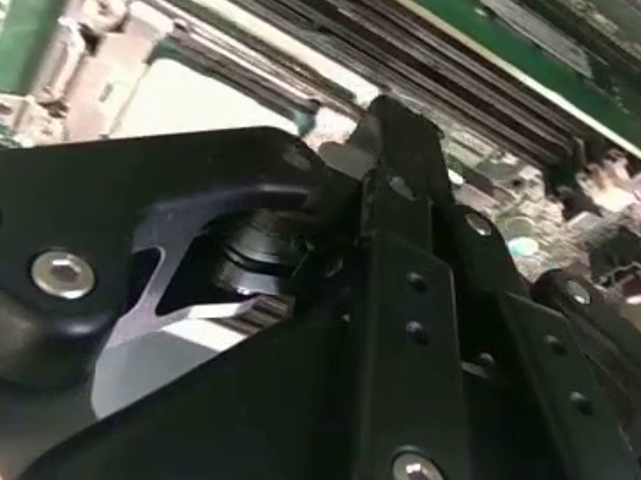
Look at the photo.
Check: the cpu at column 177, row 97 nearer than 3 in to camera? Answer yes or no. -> no
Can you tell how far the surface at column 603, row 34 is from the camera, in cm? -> 15.0
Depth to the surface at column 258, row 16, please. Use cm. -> 15.4
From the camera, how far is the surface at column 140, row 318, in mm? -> 100
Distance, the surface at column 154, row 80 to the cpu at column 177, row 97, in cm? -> 0.7
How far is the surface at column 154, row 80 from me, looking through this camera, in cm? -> 16.5
